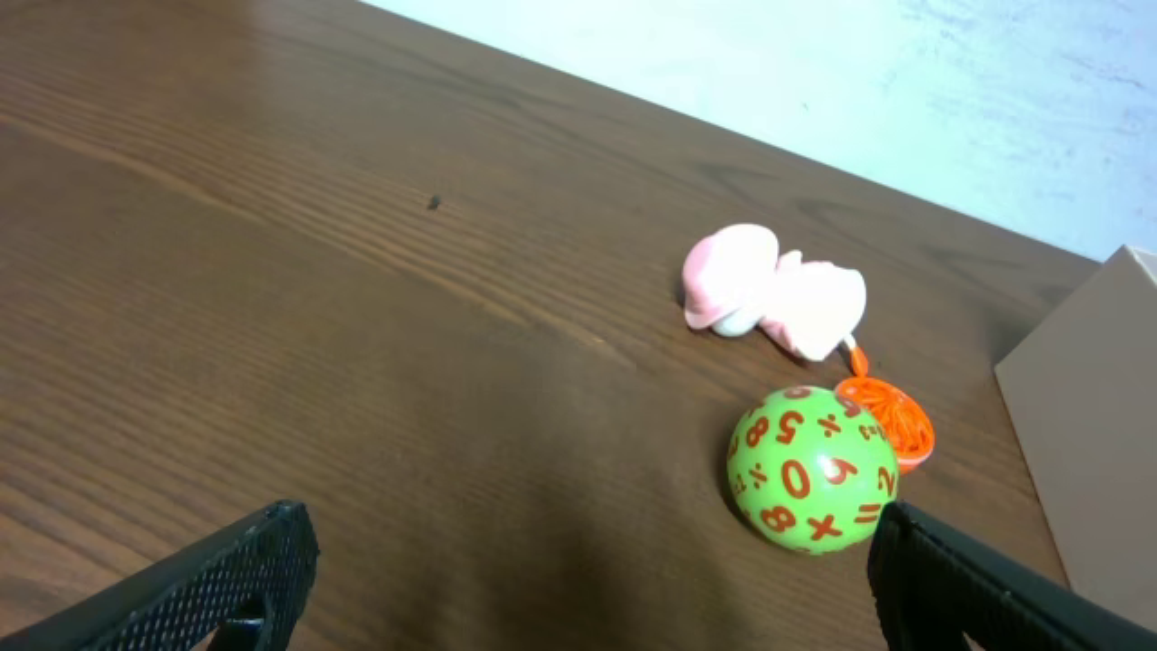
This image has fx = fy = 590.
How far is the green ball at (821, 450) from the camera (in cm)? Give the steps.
Actual size ~ 6.2 cm
Edge pixels: (773, 541), (848, 400)
Size in pixels = sqrt((848 - 773)**2 + (541 - 400)**2) = 160 px
Distance from the camera = focal length * actual size / size in pixels = 590 * 6.2 / 160 = 22.9 cm
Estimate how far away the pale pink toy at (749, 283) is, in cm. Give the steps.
Actual size ~ 10.1 cm
Edge pixels: (686, 266), (860, 313)
Size in pixels = sqrt((860 - 686)**2 + (313 - 266)**2) = 180 px
Distance from the camera = focal length * actual size / size in pixels = 590 * 10.1 / 180 = 33.1 cm
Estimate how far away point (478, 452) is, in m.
0.251
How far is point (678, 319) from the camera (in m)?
0.344
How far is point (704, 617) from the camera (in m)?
0.222
